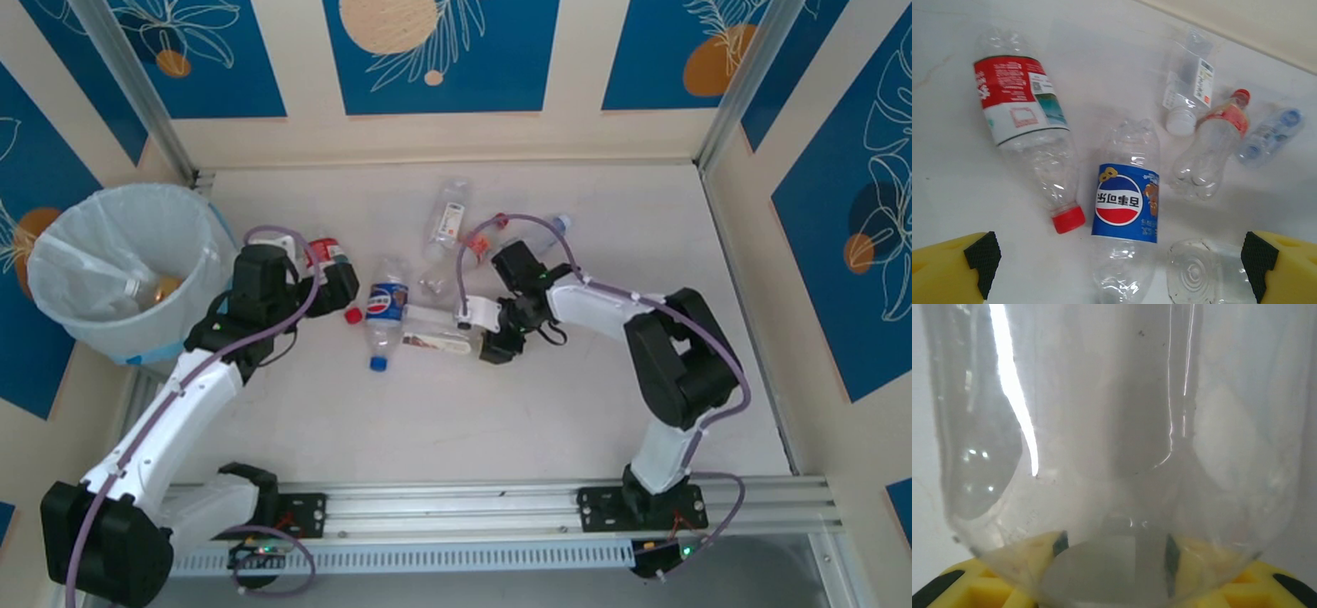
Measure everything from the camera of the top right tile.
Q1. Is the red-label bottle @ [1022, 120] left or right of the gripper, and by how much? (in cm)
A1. Left by 9.2 centimeters.

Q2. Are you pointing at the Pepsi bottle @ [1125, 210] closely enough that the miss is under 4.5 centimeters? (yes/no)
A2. No.

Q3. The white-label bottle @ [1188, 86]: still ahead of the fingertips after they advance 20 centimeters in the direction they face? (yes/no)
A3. Yes.

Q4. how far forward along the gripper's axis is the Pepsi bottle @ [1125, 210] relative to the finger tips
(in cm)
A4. 13.4 centimeters.

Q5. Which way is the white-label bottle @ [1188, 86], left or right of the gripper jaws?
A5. Right.

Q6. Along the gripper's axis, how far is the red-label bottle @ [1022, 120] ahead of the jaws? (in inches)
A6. 6.2 inches.

